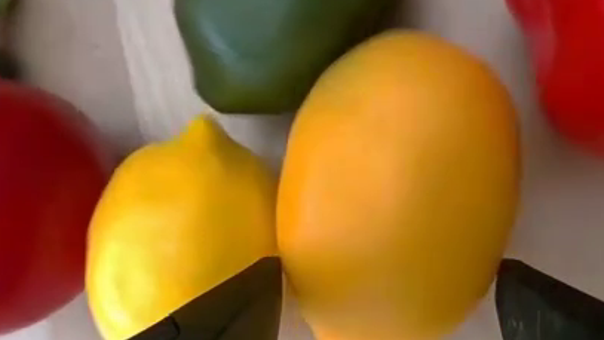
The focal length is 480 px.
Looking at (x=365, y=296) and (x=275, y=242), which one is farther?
(x=275, y=242)

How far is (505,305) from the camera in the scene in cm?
9.4

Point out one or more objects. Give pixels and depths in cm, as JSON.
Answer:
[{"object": "green lime-like fruit", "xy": [290, 0], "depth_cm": 11.7}, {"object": "smaller yellow lemon", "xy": [180, 245], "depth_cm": 10.9}, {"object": "orange-yellow lemon", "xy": [399, 193], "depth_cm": 8.9}]

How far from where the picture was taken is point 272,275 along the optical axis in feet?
0.30

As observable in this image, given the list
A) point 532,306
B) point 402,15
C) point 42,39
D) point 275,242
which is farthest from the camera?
point 42,39

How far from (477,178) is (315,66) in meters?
0.05

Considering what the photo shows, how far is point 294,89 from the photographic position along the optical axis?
0.420 ft

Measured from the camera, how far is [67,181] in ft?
0.41

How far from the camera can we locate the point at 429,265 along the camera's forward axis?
91 mm

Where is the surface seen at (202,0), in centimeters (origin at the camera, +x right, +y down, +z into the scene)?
(-2.4, -4.2, 12.5)

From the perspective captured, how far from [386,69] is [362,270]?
0.134 feet

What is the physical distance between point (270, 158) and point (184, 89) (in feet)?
0.13

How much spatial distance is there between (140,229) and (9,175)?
0.04 meters

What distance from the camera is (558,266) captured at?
0.13m

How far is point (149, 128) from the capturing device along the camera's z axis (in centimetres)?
17.5

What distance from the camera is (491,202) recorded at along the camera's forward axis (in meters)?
0.10

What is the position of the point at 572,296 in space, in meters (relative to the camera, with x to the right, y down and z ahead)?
(0.045, 0.021, 0.075)

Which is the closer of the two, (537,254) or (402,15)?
(537,254)
